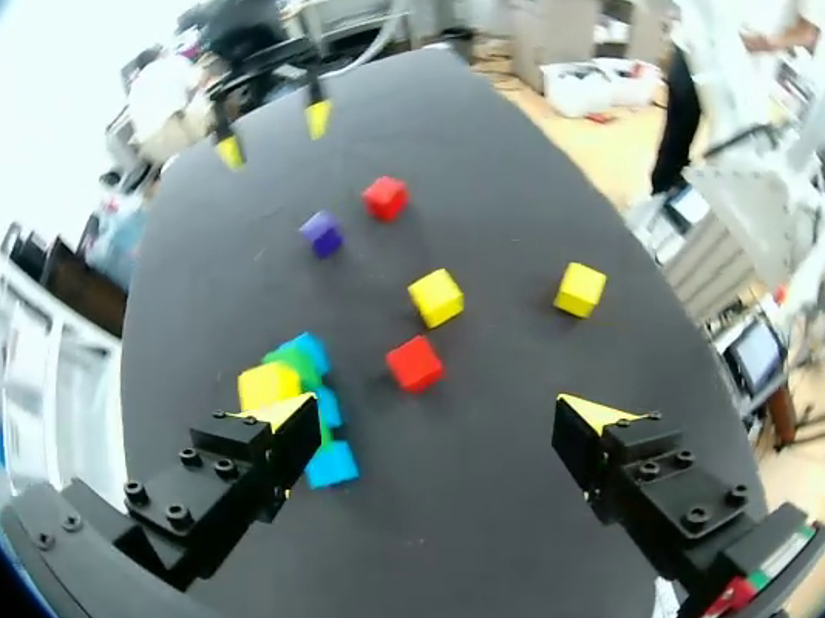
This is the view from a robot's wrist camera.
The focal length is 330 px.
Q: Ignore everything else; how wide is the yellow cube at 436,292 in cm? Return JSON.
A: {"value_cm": 3.5}
